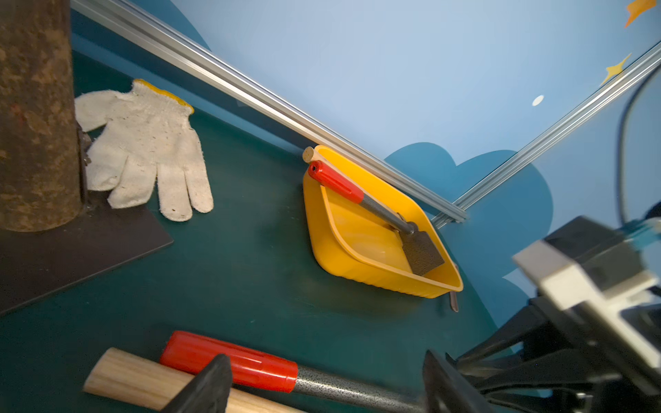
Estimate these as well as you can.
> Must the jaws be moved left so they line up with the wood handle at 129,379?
Yes.
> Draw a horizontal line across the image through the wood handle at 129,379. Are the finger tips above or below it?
Above.
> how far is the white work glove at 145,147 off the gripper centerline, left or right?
Left: 209 millimetres.
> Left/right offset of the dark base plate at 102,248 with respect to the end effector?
Left: 186 millimetres.
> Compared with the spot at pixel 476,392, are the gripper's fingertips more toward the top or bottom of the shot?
Top.
